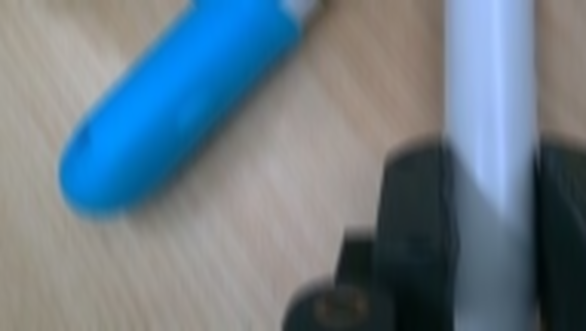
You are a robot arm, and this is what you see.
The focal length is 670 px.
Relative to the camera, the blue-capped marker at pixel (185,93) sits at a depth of 0.116 m.
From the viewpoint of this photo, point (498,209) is 0.083 m away.
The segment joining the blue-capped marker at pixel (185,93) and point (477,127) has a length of 0.052 m.
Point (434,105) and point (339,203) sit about 0.024 m from each other.
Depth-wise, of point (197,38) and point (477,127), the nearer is point (477,127).
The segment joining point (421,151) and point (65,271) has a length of 0.074 m.
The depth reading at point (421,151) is 0.088 m.
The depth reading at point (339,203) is 0.118 m.
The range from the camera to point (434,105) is 0.115 m.
